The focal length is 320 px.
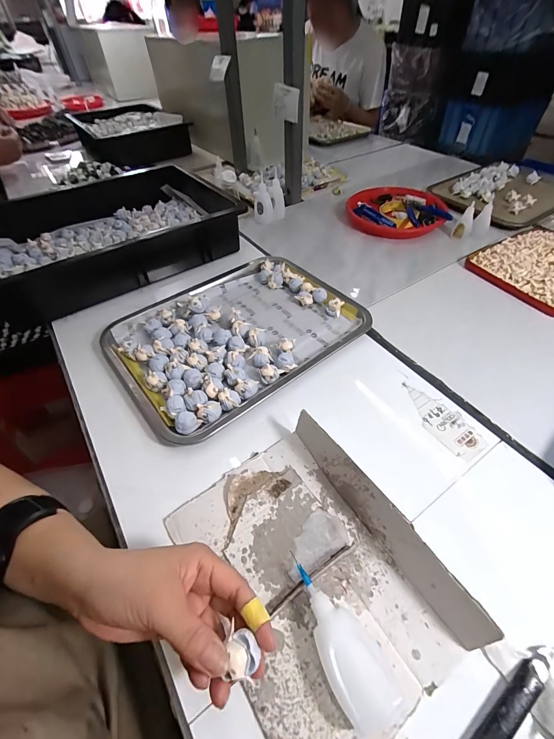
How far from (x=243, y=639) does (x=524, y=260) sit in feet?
2.248

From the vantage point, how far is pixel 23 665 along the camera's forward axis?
20.0 centimetres

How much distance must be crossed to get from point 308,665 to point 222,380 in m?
0.282

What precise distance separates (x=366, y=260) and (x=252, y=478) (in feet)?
1.427

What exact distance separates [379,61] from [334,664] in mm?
1470

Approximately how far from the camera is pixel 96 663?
0.261 m

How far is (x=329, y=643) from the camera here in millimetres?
231

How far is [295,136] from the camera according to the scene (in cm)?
63.2

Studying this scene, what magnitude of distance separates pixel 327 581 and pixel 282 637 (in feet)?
0.177

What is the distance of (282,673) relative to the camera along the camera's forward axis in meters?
0.239

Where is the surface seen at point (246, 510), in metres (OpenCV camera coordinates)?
(-0.029, 0.136, 0.309)

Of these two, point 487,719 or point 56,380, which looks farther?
point 56,380

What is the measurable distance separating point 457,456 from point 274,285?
358mm

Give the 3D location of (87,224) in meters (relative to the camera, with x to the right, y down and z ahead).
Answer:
(-0.414, -0.316, 0.703)

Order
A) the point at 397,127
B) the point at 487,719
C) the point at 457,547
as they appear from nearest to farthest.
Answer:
the point at 487,719 → the point at 457,547 → the point at 397,127

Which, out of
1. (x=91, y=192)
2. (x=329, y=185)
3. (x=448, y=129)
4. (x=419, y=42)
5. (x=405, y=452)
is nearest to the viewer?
(x=405, y=452)

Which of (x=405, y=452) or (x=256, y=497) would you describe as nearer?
(x=256, y=497)

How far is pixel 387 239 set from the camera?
62.9 cm

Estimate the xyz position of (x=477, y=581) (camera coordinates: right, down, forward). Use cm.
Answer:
(17.4, 18.4, 27.6)

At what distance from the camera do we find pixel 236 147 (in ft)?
3.052

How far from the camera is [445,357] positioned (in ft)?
1.618

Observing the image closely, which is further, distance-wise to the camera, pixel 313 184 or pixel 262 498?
pixel 313 184

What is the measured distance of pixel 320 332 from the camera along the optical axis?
0.470 meters
